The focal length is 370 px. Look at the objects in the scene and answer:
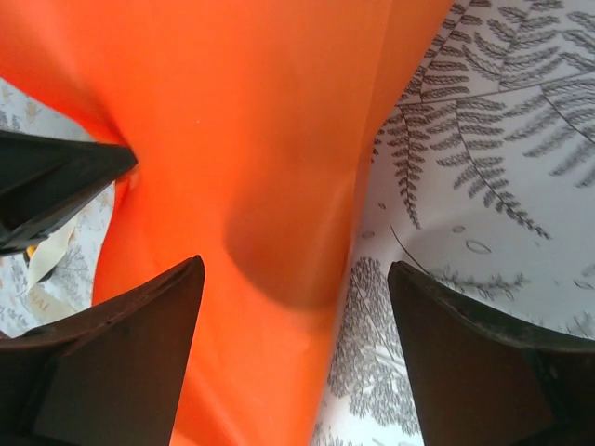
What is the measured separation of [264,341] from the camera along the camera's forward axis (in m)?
0.199

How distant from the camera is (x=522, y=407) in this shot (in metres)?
0.062

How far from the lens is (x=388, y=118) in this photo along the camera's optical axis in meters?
0.142

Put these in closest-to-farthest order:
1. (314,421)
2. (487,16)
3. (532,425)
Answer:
(532,425) < (487,16) < (314,421)

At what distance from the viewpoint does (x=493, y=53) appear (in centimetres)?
11.7

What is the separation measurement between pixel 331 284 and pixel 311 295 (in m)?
0.011

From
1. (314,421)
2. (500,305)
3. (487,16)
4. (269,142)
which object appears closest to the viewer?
(487,16)

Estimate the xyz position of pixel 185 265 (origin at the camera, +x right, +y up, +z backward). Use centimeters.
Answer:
(-4.2, -1.6, -13.5)

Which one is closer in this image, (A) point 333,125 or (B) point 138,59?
(A) point 333,125

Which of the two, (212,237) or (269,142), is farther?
(212,237)

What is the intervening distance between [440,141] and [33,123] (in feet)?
1.106

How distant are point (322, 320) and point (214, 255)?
2.78 inches

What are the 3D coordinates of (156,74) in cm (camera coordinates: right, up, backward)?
(-7.4, 7.6, -18.7)

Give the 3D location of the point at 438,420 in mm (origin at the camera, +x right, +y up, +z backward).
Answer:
(38, -54, -98)

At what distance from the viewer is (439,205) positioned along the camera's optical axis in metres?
0.140

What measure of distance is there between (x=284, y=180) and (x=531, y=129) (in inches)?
3.71

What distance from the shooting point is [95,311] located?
0.297 feet

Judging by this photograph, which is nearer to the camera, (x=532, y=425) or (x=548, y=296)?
(x=532, y=425)

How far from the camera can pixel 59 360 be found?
61 millimetres

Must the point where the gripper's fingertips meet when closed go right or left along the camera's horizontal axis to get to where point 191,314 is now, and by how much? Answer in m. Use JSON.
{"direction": "left", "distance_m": 0.038}

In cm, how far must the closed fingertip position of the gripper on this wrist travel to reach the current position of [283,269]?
3.0

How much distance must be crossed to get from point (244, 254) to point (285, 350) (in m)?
0.055

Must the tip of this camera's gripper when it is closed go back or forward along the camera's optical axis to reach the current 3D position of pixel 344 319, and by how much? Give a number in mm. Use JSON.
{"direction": "forward", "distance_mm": 30}

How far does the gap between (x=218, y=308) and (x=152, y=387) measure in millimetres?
115

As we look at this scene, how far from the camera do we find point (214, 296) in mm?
213

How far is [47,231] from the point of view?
0.767 ft

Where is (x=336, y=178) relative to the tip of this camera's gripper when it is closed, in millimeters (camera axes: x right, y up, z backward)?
(17, 37, -3)
